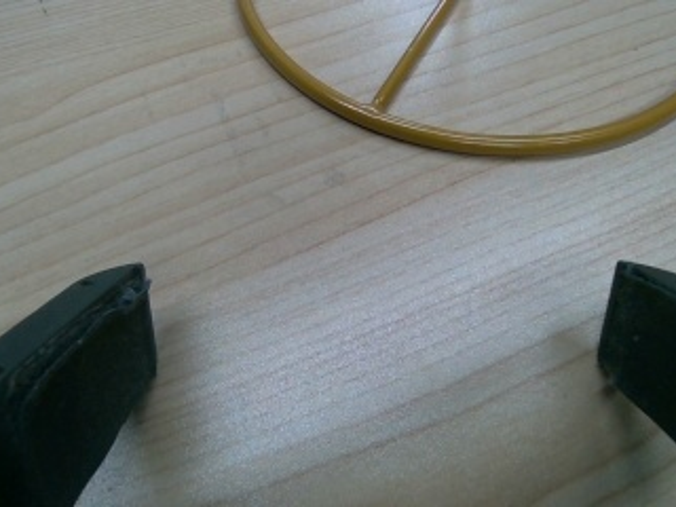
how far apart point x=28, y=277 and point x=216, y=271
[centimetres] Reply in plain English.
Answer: Measured in 3D, the distance from point x=28, y=277 to point x=216, y=271 is 5.9cm.
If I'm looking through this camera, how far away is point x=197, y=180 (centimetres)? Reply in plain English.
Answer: Along the camera's viewing axis, point x=197, y=180 is 15.6cm out.
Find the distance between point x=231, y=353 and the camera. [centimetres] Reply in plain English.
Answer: From the lens, point x=231, y=353 is about 13.0cm away.
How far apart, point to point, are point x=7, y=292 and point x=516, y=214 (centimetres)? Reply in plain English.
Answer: From point x=7, y=292 to point x=516, y=214 it is 16.2cm.
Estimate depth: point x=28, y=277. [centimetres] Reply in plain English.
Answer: The camera sees point x=28, y=277 at a depth of 14.0cm.
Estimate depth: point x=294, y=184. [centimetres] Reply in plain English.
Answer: The camera sees point x=294, y=184 at a depth of 15.5cm.
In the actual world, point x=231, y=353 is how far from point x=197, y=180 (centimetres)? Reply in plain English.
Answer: From point x=231, y=353 to point x=197, y=180 it is 6.2cm.
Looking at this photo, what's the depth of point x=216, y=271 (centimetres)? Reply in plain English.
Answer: The estimated depth of point x=216, y=271 from the camera is 14.1cm.
